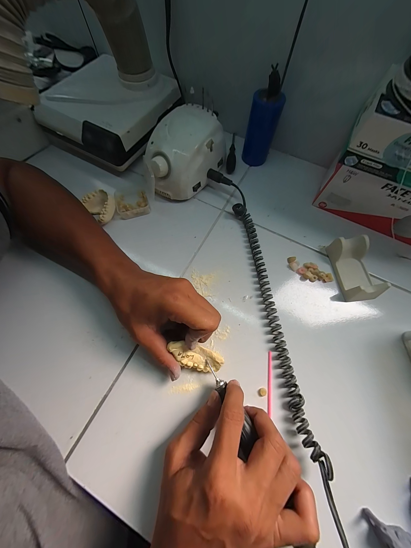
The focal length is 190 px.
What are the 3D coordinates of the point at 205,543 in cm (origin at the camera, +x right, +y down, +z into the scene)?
(0.0, 20.7, 14.4)

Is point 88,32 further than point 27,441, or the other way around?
point 88,32

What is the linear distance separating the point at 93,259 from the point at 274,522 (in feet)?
0.999

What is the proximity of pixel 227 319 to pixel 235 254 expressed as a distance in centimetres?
10.3

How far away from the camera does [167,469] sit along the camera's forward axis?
7.01 inches

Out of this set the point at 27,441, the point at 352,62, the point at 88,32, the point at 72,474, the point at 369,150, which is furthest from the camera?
the point at 352,62

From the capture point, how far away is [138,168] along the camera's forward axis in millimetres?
360

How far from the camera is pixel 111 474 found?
20.8 cm

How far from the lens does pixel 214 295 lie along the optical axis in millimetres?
282

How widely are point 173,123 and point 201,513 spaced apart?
0.446 m

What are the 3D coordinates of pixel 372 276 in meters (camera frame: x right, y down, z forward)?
(0.259, 0.004, 0.291)

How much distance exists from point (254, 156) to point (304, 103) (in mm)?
168

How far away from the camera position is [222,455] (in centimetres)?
15.7

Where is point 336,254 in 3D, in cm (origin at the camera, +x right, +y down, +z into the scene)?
(19.8, -3.0, 28.5)

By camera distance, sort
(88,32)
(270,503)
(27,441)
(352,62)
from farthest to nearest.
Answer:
(352,62)
(88,32)
(27,441)
(270,503)

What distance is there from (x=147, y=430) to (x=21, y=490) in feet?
0.365

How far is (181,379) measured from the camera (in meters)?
0.242

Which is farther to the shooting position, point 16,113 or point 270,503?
point 16,113

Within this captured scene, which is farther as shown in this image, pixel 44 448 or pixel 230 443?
pixel 44 448

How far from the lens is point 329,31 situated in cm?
29.0

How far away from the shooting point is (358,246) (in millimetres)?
287

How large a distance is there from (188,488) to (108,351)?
16.9cm

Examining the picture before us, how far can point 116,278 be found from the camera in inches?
8.95
